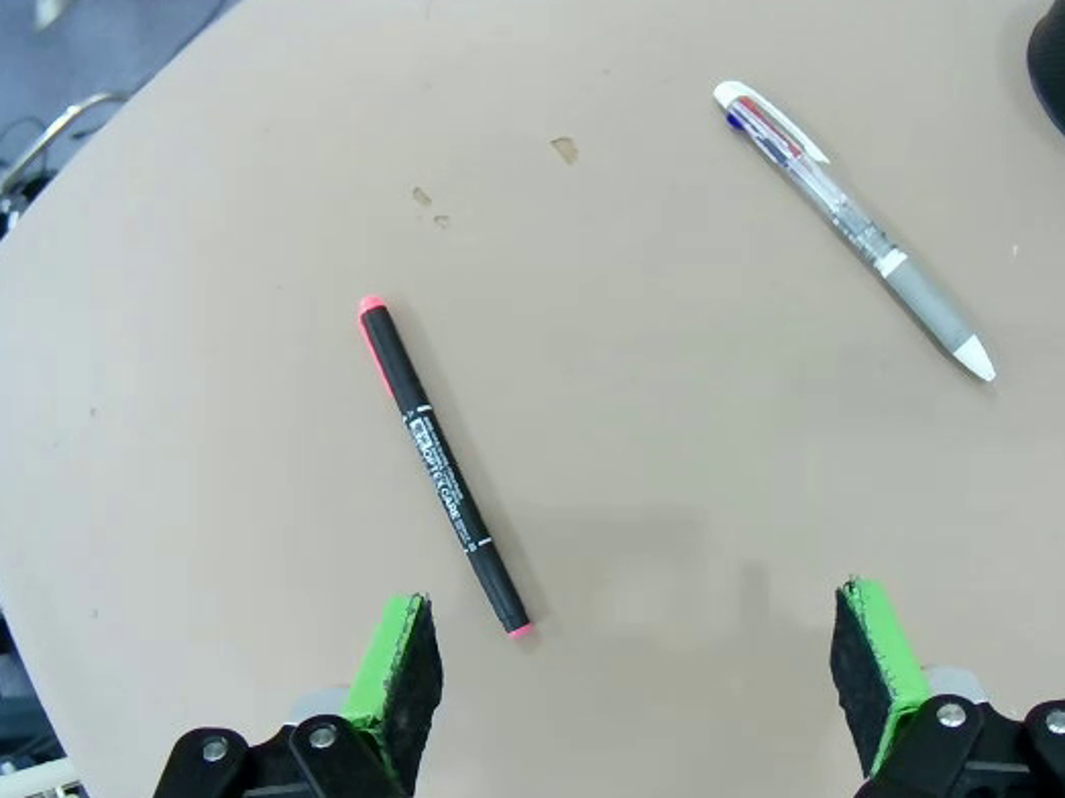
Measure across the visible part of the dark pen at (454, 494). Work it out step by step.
Physical span ≈ 13.3 cm
Edges: (365, 298), (520, 637)
Apparent span = √((520 − 365)² + (637 − 298)²) = 373 px
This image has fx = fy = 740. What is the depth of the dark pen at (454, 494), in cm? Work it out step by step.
Distance from the camera = focal length × physical span ÷ apparent span = 740 × 13.3 ÷ 373 = 26.4 cm
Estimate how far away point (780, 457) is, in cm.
24.0
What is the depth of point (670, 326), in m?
0.250
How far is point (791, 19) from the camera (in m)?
0.256
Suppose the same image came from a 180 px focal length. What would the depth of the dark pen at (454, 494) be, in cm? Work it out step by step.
Distance from the camera = focal length × physical span ÷ apparent span = 180 × 13.3 ÷ 373 = 6.4 cm
